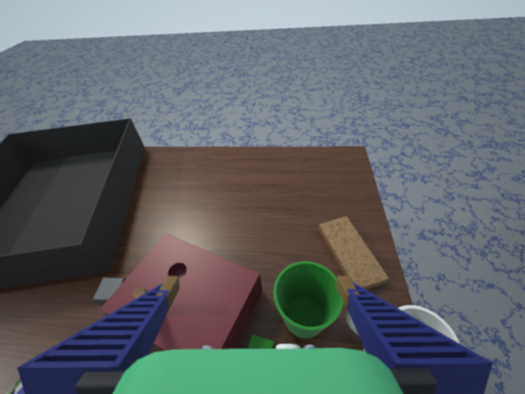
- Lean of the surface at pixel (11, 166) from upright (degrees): 0
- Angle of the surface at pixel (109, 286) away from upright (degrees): 90
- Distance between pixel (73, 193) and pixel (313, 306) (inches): 21.6
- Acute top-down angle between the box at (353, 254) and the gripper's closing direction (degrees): 73
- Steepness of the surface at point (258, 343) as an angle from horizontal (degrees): 0
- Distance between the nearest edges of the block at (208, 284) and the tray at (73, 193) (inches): 3.2
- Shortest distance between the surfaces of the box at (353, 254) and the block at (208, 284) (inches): 5.0
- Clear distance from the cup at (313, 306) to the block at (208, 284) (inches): 1.3
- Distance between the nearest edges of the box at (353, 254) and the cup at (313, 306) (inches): 2.1
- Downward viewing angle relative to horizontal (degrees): 48
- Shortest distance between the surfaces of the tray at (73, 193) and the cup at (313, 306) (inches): 11.2
